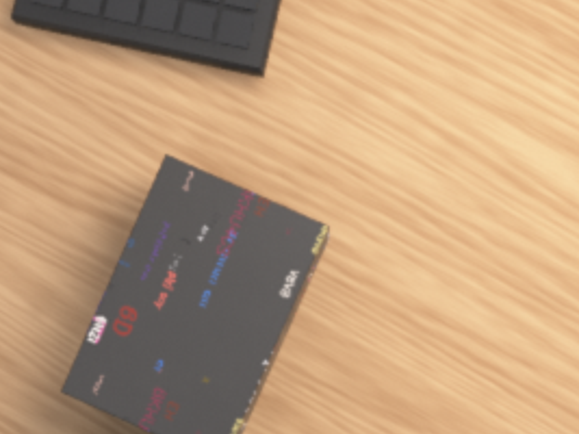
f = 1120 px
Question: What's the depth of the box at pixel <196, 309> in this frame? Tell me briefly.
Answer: That's 504 mm.

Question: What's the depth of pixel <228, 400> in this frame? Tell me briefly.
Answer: That's 499 mm.

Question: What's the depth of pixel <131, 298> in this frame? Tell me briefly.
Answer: That's 506 mm.

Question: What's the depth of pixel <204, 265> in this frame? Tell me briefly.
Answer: That's 506 mm.

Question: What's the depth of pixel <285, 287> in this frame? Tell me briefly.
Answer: That's 503 mm.

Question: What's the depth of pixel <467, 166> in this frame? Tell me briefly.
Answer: That's 569 mm.

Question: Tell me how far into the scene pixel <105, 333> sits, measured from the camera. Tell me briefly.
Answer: Approximately 504 mm.

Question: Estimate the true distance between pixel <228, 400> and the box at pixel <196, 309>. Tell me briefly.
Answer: Estimated: 44 mm.

